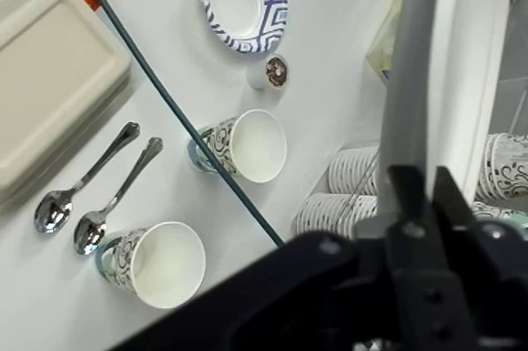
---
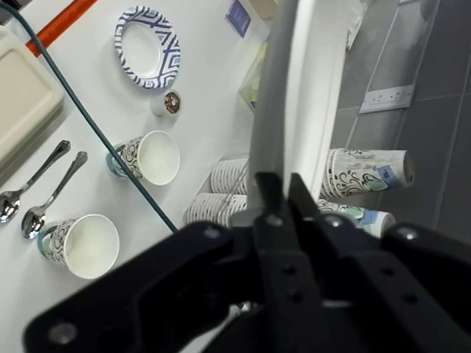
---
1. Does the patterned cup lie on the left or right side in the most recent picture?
Left
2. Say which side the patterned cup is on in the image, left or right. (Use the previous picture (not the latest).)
Left
